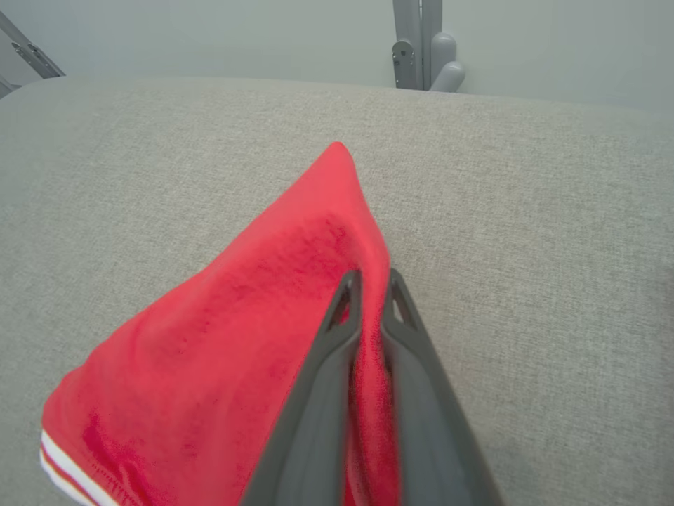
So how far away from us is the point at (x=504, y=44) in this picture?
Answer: About 46.5 centimetres.
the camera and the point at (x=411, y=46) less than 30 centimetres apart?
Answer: No
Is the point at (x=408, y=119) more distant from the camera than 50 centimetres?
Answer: No
